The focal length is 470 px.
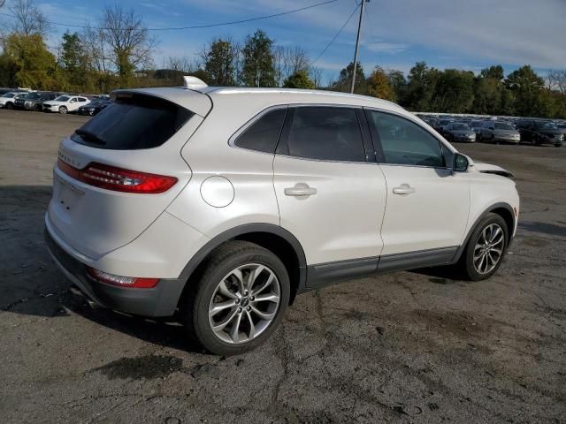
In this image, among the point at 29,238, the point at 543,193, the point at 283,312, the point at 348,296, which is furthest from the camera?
the point at 543,193

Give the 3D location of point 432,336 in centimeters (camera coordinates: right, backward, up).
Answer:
(120, -373, -100)

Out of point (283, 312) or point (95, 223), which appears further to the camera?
point (283, 312)

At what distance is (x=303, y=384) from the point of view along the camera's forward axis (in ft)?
9.77

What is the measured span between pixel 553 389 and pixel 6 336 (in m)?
3.75

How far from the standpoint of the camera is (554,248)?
6555 mm

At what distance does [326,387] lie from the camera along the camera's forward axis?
2963 millimetres

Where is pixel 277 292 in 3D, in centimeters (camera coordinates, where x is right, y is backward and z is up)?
(-4, -337, -58)

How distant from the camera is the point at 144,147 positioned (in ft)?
9.57

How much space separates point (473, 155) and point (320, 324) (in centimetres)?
2404

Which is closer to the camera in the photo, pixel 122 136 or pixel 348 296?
pixel 122 136

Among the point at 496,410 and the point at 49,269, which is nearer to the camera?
the point at 496,410

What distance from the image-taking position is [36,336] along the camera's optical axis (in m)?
3.32

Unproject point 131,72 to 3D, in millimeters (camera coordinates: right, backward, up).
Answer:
(-18743, -57688, 17213)

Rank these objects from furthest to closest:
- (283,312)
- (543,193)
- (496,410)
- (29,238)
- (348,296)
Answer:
(543,193)
(29,238)
(348,296)
(283,312)
(496,410)

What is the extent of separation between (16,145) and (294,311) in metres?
13.7

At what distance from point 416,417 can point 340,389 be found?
0.48 meters

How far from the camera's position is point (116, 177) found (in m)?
2.80

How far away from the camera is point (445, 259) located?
15.0ft

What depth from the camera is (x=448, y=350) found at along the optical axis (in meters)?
3.54

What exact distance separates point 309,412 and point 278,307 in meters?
0.85

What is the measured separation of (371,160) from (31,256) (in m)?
3.51

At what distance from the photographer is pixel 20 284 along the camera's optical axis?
13.5 ft
